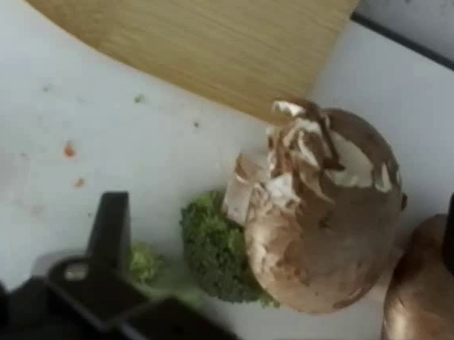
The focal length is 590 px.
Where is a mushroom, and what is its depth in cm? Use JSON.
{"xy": [318, 197], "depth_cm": 14.5}
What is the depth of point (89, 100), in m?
0.181
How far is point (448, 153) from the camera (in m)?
0.198
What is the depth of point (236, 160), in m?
0.191
